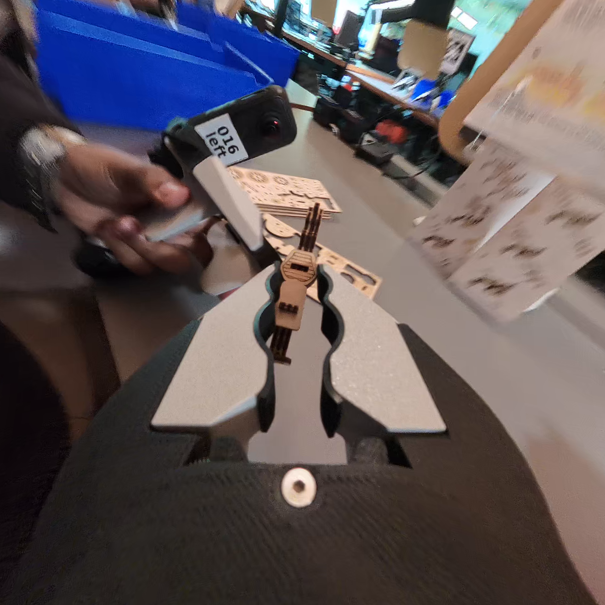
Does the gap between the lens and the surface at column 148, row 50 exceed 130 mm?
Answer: yep
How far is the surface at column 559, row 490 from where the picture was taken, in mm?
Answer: 235
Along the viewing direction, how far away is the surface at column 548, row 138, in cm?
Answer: 33.9
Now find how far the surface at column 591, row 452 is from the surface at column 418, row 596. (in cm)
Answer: 35.8
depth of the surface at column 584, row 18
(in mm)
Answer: 324
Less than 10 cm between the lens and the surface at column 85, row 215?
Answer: nope
